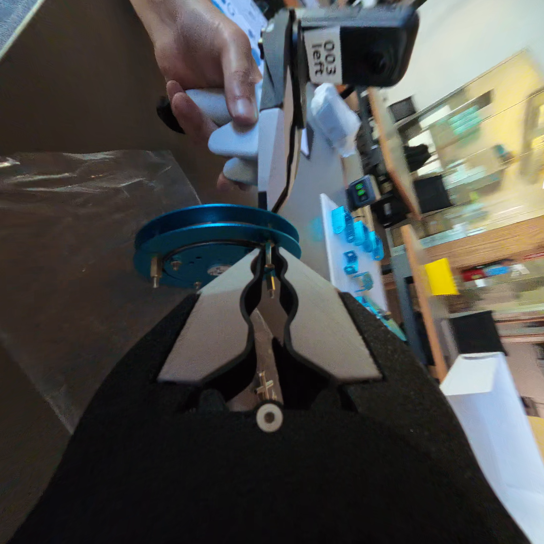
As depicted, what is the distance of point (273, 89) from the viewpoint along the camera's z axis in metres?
0.143

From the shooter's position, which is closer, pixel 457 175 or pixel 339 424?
pixel 339 424

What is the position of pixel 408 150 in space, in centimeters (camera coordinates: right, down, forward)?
(221.3, -197.0, 369.5)

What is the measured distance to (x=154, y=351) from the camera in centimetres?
7.1

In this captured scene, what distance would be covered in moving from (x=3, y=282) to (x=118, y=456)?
155mm

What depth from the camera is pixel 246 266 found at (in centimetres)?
11.2

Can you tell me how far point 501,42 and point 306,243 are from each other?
618.5cm

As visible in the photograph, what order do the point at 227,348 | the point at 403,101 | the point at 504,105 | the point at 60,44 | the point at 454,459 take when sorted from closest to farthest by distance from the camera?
the point at 454,459, the point at 227,348, the point at 60,44, the point at 504,105, the point at 403,101

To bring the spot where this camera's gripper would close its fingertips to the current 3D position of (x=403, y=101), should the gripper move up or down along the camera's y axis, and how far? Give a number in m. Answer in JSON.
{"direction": "up", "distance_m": 3.238}

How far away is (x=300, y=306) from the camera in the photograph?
0.088 metres

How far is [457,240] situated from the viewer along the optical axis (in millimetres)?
2215

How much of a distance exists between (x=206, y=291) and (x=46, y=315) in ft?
0.401

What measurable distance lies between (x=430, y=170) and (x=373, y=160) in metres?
3.708

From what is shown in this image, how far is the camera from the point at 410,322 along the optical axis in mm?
1179

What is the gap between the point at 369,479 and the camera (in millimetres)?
43

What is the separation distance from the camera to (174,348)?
0.072m

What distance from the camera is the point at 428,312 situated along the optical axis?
1089 millimetres

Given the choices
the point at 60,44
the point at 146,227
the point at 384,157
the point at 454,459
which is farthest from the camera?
the point at 384,157

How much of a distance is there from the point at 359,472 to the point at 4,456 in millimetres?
178

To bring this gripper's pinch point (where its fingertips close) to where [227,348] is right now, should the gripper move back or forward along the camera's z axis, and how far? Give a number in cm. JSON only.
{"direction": "back", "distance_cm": 8.1}

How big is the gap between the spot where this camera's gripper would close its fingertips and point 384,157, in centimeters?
178.1

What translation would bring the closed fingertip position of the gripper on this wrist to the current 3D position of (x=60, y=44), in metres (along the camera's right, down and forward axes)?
(-0.175, -0.174, 0.038)

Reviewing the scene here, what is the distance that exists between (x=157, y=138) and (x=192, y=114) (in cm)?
7.0

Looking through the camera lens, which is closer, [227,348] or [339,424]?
[339,424]

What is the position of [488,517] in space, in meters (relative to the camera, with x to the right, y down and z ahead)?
(0.039, 0.044, 0.041)

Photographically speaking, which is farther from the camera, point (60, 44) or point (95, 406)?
point (60, 44)

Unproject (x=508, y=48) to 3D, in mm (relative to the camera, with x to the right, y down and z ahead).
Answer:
(3787, -3579, 3656)
